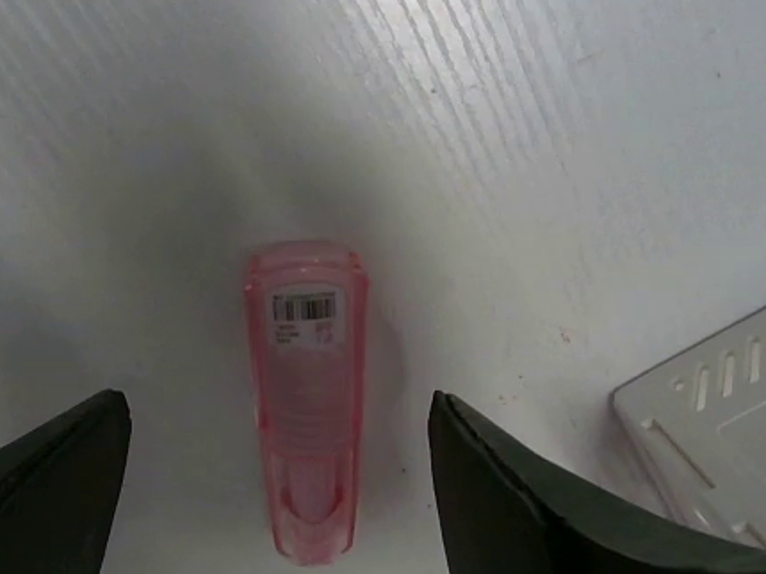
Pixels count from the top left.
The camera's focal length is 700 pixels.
The pink marker has a width of 0.024m.
The estimated depth of the pink marker from the camera is 0.146m.
